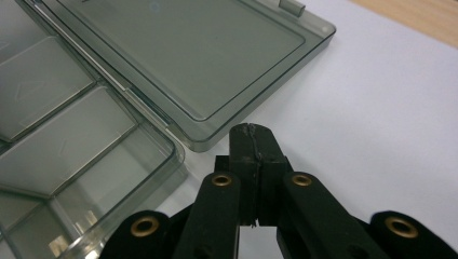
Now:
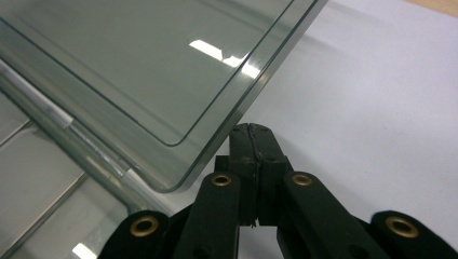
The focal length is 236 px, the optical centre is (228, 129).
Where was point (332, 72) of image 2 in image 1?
[332, 75]
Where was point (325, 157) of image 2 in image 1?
[319, 139]
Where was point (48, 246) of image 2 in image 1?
[95, 183]
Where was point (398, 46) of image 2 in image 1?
[390, 60]
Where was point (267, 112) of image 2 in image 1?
[276, 101]
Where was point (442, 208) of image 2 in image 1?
[407, 187]
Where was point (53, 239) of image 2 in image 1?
[99, 178]
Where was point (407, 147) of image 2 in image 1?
[386, 139]
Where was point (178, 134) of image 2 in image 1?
[203, 110]
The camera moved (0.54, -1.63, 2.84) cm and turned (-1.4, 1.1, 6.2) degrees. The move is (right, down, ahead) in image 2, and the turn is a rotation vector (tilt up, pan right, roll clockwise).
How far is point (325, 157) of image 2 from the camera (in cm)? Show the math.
Same point in image 1: (319, 139)
Lens distortion: small
Corrected for the turn = (319, 139) rotated by (1.4, -1.1, -6.2) degrees = (314, 124)
Parallax in y = 124 - 157 = -33 px
Pixels from centre = 124 - 129 = -5 px
Depth = (focal length · move down - pixels from centre · move ahead) / parallax = (236 · (-1.63) - (-5) · 2.84) / (-33) = (-384.68 - (-14.2)) / (-33) = -370.48 / (-33) = 11.2 cm
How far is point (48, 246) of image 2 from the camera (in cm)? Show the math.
Same point in image 1: (95, 183)
Lens distortion: small
Corrected for the turn = (95, 183) rotated by (1.4, -1.1, -6.2) degrees = (96, 192)
Parallax in y = 192 - 246 = -54 px
Pixels from centre = 192 - 129 = 63 px
Depth = (focal length · move down - pixels from centre · move ahead) / parallax = (236 · (-1.63) - 63 · 2.84) / (-54) = (-384.68 - 178.92) / (-54) = -563.6 / (-54) = 10.4 cm
